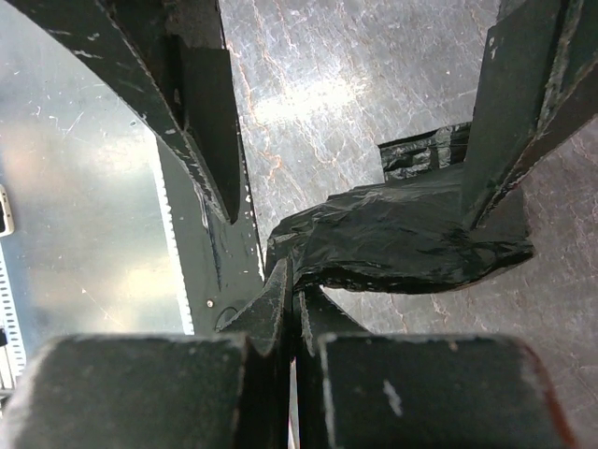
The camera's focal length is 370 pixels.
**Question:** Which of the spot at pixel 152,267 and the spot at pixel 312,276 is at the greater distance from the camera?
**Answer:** the spot at pixel 152,267

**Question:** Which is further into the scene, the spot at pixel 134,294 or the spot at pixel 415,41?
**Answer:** the spot at pixel 134,294

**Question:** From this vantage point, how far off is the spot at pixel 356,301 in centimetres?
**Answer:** 38.6 cm

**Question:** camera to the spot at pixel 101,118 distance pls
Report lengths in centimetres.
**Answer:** 47.9 cm

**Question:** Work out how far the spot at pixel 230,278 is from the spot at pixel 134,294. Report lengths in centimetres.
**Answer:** 15.7 cm

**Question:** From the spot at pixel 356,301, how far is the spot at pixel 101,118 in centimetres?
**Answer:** 40.1 cm

